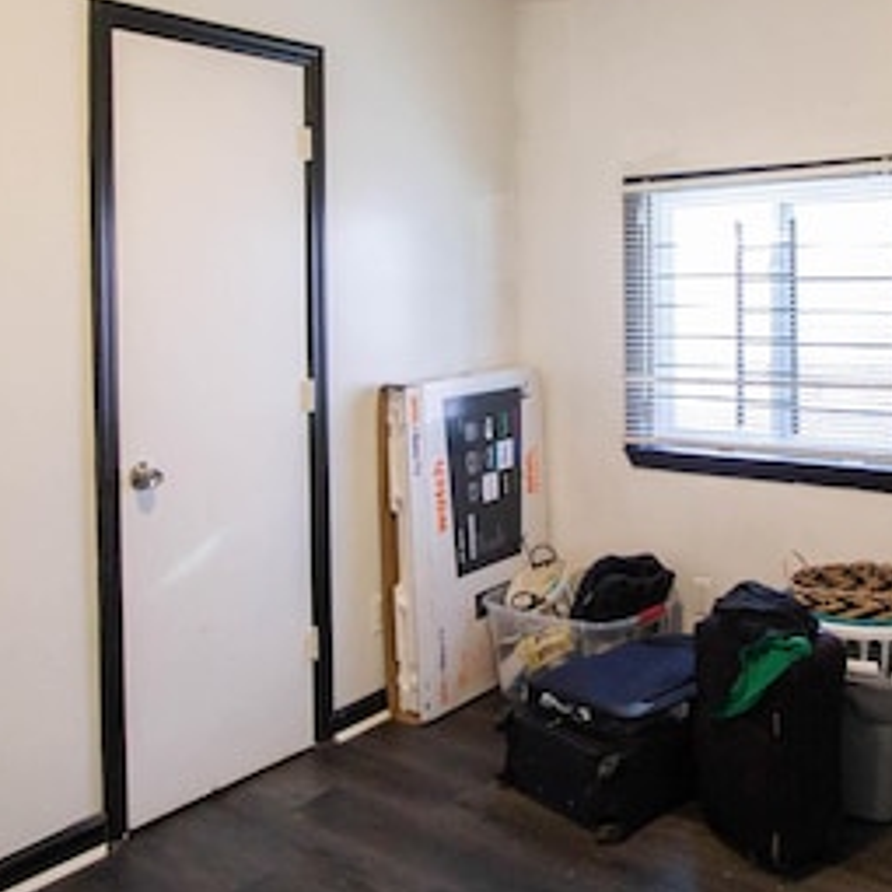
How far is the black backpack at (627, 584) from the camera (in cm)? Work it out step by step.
Endpoints: (574, 590), (673, 586)
Real span ≈ 32.1 cm
Apparent span = √((673 − 574)² + (590 − 586)²) = 99 px
Focal length ≈ 1010 px
Distance from the camera = focal length × real span ÷ apparent span = 1010 × 32.1 ÷ 99 = 327.5 cm
